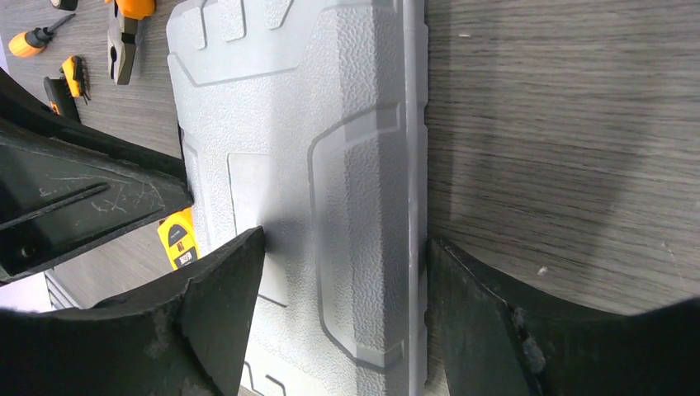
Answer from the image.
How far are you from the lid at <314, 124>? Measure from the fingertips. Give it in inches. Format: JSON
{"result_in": 2.1}
